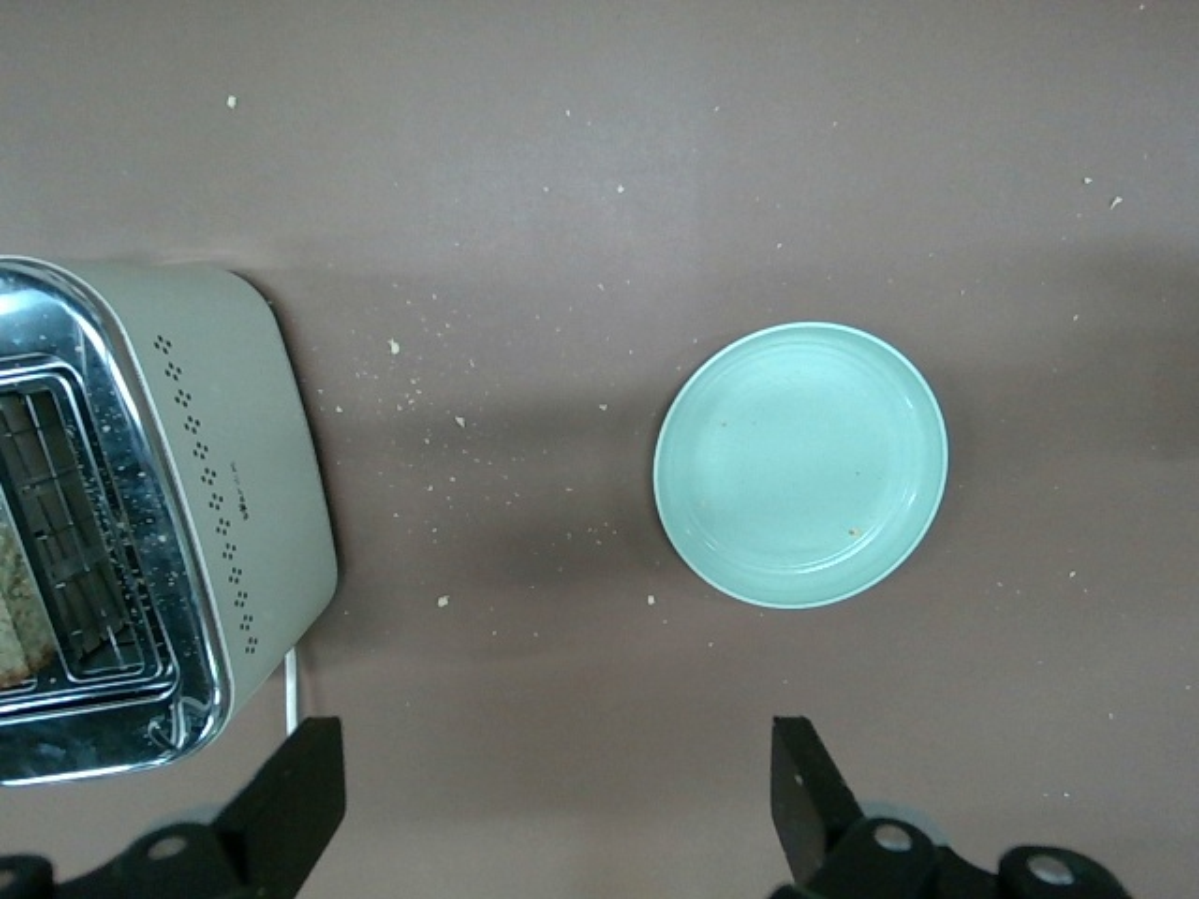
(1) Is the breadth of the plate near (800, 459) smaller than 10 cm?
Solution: no
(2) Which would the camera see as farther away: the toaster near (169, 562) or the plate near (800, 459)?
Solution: the plate
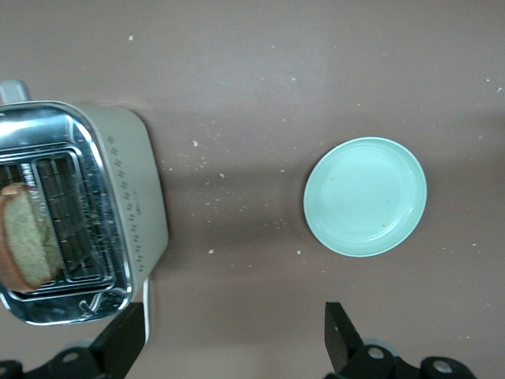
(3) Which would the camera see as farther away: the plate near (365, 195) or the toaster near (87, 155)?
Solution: the plate
